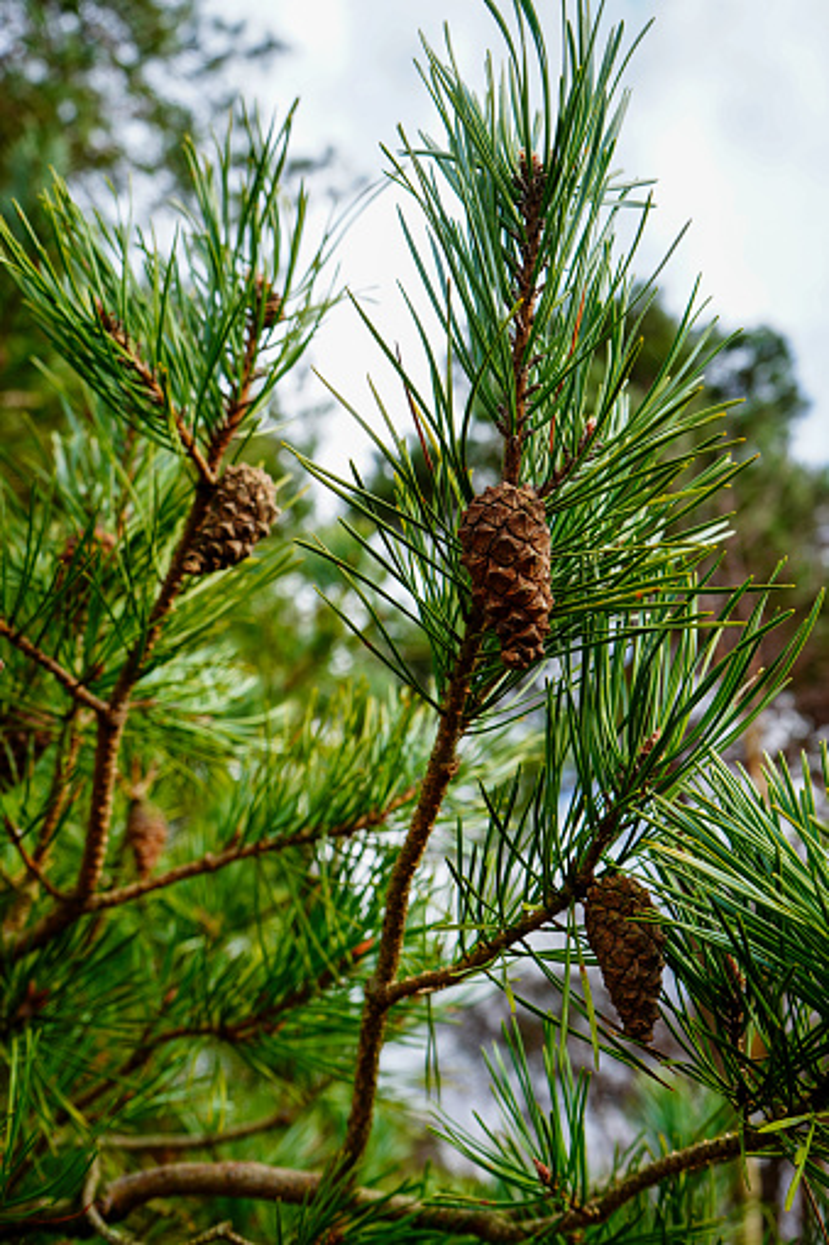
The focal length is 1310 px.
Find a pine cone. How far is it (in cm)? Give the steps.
Pixel: (509, 568)
Edge pixels: (497, 485), (524, 668)
Size in pixels = √((524 - 497)² + (668 - 485)²) = 185 px
Physical size ≈ 4.8 cm
Distance = focal length · physical size / size in pixels = 1310 · 4.8 / 185 = 34.0 cm
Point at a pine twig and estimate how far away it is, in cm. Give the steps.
Pixel: (402, 889)
Edge pixels: (343, 1167), (475, 610)
Size in pixels = √((475 - 343)² + (1167 - 610)²) = 572 px
Physical size ≈ 16.8 cm
Distance = focal length · physical size / size in pixels = 1310 · 16.8 / 572 = 38.5 cm
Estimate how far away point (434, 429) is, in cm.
36.5
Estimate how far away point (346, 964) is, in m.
0.55
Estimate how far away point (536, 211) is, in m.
0.37
